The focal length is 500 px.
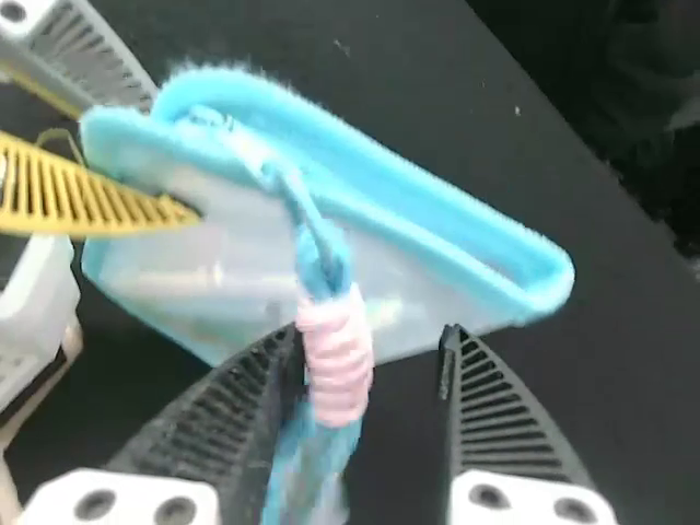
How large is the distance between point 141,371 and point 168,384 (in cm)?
1.7

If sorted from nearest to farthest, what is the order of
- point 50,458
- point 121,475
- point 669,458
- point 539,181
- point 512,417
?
1. point 121,475
2. point 512,417
3. point 50,458
4. point 669,458
5. point 539,181

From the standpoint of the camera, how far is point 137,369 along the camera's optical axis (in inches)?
11.35

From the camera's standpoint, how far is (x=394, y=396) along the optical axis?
324 millimetres

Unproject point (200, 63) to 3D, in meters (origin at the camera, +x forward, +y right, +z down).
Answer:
(0.400, -0.115, -0.154)

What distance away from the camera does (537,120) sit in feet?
1.594

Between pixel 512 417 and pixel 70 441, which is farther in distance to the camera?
pixel 70 441

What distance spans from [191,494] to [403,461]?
0.258 metres

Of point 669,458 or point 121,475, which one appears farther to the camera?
point 669,458

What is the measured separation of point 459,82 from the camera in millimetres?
480

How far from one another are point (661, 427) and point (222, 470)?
0.394 m

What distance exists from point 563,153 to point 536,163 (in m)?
0.038

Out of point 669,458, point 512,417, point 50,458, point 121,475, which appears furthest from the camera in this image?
point 669,458

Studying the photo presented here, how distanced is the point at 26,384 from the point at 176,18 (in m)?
0.309

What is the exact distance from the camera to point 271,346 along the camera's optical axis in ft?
0.394

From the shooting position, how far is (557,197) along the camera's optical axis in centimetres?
44.6

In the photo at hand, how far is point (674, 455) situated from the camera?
14.16 inches

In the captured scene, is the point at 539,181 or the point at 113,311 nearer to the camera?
the point at 113,311

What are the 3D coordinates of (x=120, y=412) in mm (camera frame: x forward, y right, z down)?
(276, -123, 87)

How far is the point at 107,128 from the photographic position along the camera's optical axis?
14.7cm

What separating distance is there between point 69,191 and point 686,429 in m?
0.434

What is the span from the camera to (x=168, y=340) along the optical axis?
30.0cm

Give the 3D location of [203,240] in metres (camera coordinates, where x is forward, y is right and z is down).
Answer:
(0.190, -0.053, -0.006)
